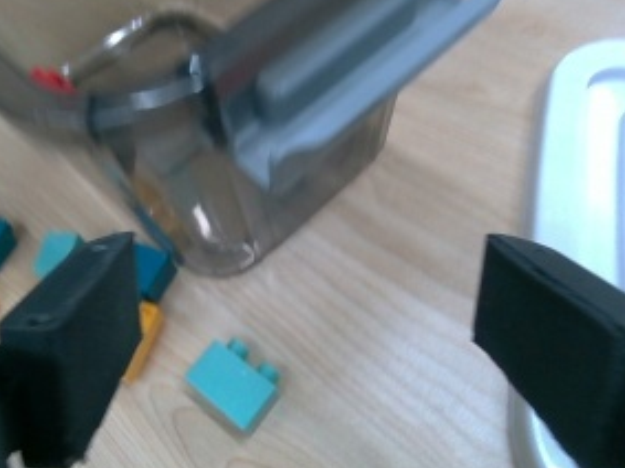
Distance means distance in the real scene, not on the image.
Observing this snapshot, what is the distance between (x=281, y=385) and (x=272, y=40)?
5.25 inches

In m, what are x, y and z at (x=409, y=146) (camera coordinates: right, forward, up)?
(0.049, 0.249, 0.044)

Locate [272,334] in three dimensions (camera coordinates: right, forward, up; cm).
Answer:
(-1.7, 20.2, -4.2)

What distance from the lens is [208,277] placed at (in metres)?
0.216

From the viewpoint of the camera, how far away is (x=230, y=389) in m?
0.176

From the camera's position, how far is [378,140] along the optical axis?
22.6 centimetres

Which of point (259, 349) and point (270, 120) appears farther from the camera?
point (259, 349)

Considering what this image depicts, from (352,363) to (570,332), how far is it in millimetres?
128

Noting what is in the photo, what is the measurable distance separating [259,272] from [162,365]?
2.28 inches

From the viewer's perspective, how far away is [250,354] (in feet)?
0.651

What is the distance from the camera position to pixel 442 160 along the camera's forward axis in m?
0.243

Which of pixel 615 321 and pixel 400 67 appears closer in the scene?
pixel 615 321

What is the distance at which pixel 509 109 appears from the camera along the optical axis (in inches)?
10.15

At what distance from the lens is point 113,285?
0.080 metres

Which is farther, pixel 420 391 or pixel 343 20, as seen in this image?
pixel 420 391

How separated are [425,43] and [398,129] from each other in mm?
136

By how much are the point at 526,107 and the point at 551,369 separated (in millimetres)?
211

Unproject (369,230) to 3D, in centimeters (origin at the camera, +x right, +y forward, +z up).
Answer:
(2.6, 22.5, 0.2)

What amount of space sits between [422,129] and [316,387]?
0.466 feet

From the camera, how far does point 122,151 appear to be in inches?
4.23

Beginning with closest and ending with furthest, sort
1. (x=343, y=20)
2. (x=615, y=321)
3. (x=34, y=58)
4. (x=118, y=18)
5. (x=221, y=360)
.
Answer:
1. (x=615, y=321)
2. (x=343, y=20)
3. (x=221, y=360)
4. (x=34, y=58)
5. (x=118, y=18)

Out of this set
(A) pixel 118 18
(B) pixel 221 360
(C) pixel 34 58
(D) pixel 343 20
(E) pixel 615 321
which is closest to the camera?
(E) pixel 615 321

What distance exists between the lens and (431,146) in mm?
248
